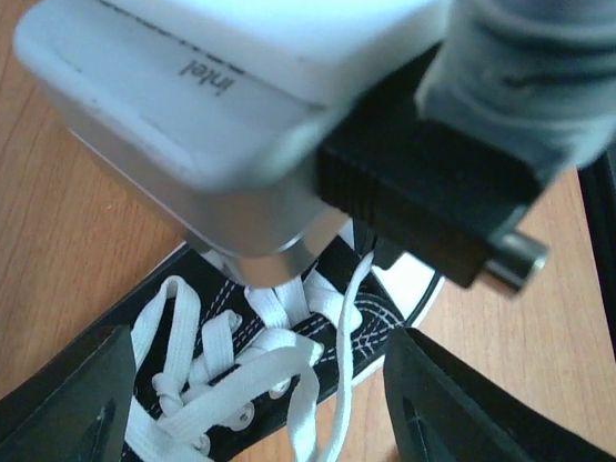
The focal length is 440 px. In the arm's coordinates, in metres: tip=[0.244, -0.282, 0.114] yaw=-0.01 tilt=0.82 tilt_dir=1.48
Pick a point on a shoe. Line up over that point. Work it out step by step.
Shoe: at (202, 409)
Going straight down, the gripper lands at: (249, 359)
Error right in the picture ≈ -0.013 m
Error up in the picture ≈ -0.013 m
Picture right, in the arm's axes = (cos(yaw), sin(yaw)) = (cos(-0.01), sin(-0.01)) = (1.000, -0.010)
Picture up, in the arm's axes = (-sin(yaw), cos(yaw)) = (0.010, 1.000)
Move = error right × picture right + error up × picture up = -0.013 × (1.000, -0.010) + (-0.013) × (0.010, 1.000) = (-0.013, -0.013) m
New position = tip + move = (0.244, -0.282) + (-0.013, -0.013) = (0.231, -0.295) m
Length of the move = √((-0.013)² + (-0.013)²) = 0.018 m
Lined up before moving (within 0.02 m)? 0.018 < 0.02, so yes
